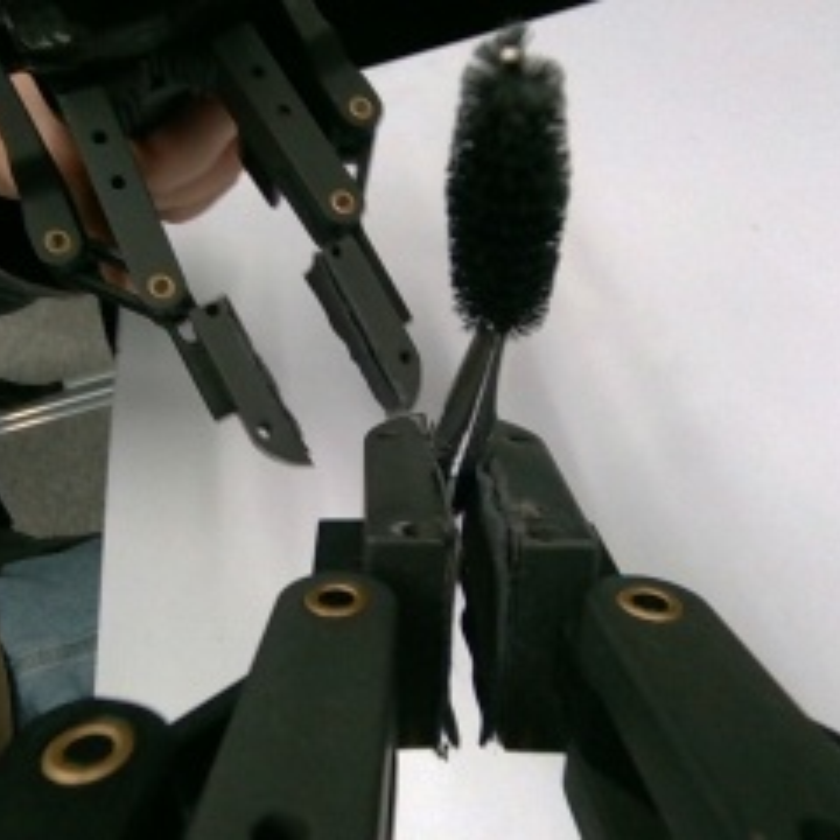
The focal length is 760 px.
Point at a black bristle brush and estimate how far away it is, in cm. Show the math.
Location: (509, 155)
Endpoints: (450, 248), (559, 253)
Apparent span = sqrt((559 - 450)**2 + (253 - 248)**2) = 109 px
Physical span ~ 1.2 cm
Distance = focal length * physical span / apparent span = 760 * 1.2 / 109 = 8.4 cm
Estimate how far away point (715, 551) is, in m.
0.24
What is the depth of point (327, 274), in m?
0.17
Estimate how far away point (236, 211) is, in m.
0.42
